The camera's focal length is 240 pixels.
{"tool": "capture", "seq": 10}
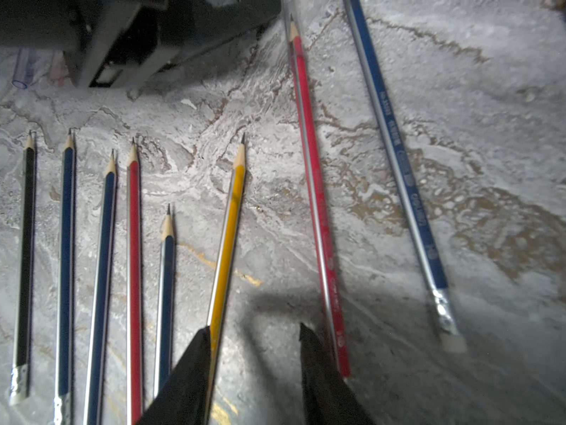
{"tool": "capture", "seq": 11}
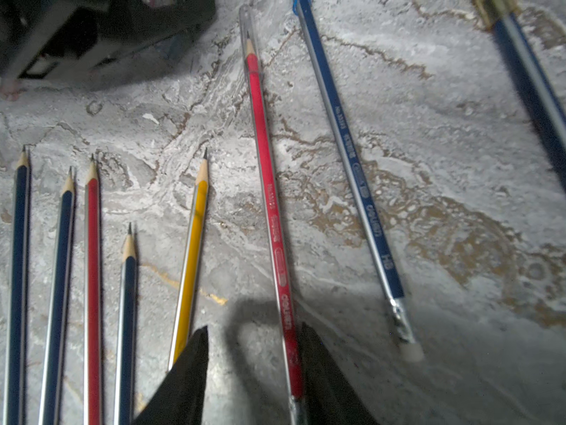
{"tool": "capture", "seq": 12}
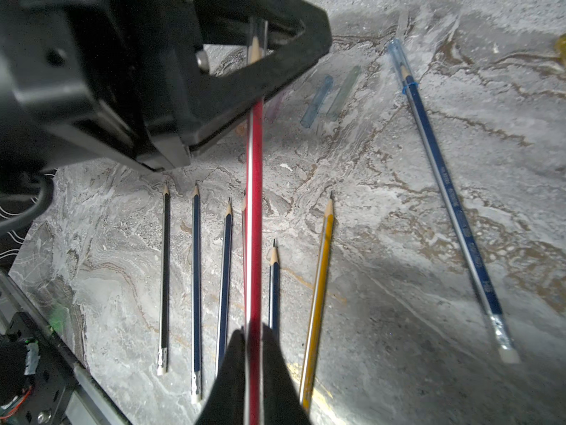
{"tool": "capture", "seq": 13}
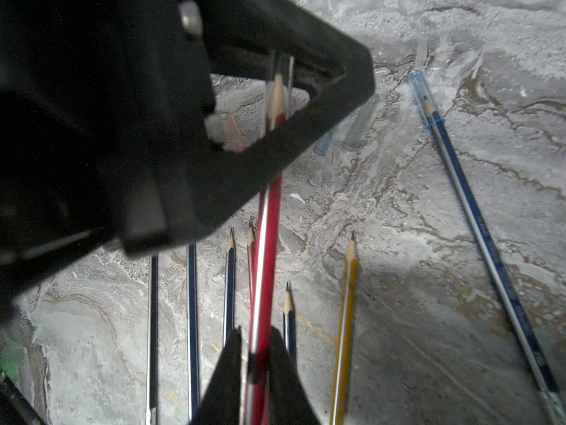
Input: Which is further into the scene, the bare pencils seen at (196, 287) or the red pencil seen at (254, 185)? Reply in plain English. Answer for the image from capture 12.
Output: Of the bare pencils seen at (196, 287) and the red pencil seen at (254, 185), the one sitting further away is the bare pencils.
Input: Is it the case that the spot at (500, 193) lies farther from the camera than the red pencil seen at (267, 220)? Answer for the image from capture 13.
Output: yes
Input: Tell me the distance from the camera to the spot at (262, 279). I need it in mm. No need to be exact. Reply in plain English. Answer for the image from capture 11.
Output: The distance from the camera to the spot at (262, 279) comes out to 111 mm.
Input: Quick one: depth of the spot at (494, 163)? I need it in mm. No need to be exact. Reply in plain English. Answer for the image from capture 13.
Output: From where the picture was taken, the spot at (494, 163) is about 169 mm away.
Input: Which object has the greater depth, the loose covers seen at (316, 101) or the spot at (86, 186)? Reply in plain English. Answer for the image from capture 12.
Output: Of the loose covers seen at (316, 101) and the spot at (86, 186), the camera is farther from the spot at (86, 186).
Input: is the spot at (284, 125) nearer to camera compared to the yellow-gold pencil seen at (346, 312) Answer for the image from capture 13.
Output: yes
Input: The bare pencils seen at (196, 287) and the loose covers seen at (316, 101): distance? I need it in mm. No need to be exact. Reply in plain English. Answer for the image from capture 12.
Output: The vector from the bare pencils seen at (196, 287) to the loose covers seen at (316, 101) has a length of 198 mm.
